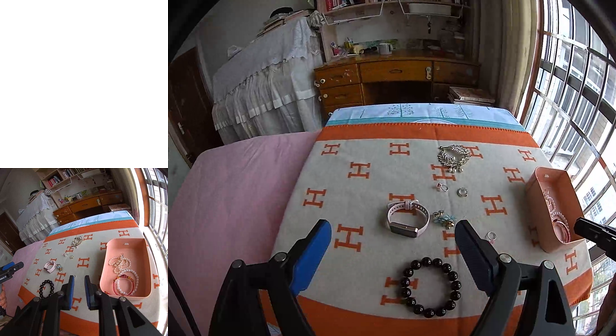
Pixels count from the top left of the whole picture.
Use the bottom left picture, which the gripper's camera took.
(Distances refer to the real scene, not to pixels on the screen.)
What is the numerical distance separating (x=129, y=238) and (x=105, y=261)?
11.2cm

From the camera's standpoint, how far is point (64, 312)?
0.607 feet

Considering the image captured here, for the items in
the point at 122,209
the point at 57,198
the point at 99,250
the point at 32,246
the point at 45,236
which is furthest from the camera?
the point at 45,236

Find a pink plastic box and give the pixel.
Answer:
(148, 266)

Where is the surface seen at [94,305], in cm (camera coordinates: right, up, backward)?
(1.1, -5.1, -6.3)

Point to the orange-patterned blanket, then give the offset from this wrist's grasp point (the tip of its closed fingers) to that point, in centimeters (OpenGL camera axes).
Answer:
(104, 235), offset (10.3, 12.2, -22.5)

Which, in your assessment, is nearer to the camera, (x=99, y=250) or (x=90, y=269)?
(x=90, y=269)

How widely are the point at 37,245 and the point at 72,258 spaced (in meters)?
0.873

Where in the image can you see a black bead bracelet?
[46,289]

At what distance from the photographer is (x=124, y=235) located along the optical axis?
0.995 ft

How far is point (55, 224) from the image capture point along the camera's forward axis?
1418 millimetres

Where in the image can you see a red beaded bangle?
(124, 284)

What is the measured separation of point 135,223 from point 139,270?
266 mm

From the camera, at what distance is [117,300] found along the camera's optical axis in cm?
6.6

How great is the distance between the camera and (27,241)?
1.930 metres

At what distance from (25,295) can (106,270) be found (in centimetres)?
42.2

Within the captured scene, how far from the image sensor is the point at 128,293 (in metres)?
0.161

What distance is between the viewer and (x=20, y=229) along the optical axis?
66.98 inches

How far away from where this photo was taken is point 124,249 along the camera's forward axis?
25.4 centimetres

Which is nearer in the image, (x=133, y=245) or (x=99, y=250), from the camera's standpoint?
(x=133, y=245)

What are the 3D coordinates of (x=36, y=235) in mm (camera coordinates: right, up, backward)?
(-1109, 408, -1583)
